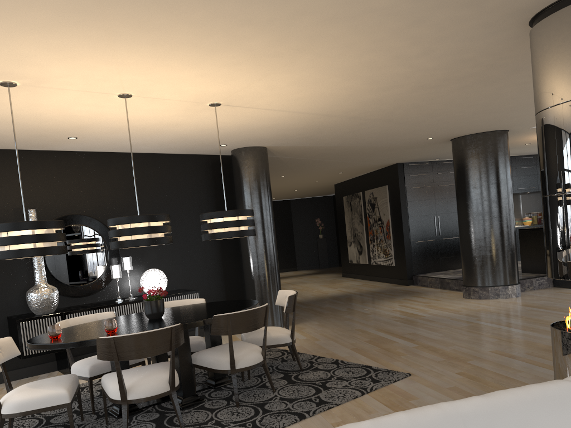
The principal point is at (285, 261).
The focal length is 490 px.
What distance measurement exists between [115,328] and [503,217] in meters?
6.54

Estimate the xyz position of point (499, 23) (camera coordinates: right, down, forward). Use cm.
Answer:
(152, -169, 349)

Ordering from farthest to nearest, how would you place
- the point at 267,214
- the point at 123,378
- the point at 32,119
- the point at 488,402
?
the point at 267,214 → the point at 32,119 → the point at 123,378 → the point at 488,402

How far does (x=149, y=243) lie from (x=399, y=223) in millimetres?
7894

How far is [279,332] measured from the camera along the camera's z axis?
4.94m

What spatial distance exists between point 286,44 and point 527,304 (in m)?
5.79

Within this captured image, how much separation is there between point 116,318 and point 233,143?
3.23 m

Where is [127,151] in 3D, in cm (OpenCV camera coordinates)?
(-214, -149, 667)

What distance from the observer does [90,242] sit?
639cm

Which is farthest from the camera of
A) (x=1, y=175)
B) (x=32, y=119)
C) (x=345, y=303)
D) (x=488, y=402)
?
(x=345, y=303)

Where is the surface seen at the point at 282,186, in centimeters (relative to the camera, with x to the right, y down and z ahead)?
(-7, -206, 1367)

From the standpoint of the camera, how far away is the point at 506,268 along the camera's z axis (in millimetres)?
8048

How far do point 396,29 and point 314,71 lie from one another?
889 millimetres

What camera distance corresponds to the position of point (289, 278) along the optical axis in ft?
51.5

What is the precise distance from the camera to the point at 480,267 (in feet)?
26.8

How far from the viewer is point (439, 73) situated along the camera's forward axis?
454 centimetres

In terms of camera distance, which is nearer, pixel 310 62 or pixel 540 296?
pixel 310 62

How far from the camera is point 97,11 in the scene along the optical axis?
108 inches

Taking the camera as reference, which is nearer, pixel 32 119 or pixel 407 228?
pixel 32 119

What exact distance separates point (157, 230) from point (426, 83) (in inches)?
116

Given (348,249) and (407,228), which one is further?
(348,249)

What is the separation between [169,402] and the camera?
4.38 metres

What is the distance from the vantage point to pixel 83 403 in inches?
180
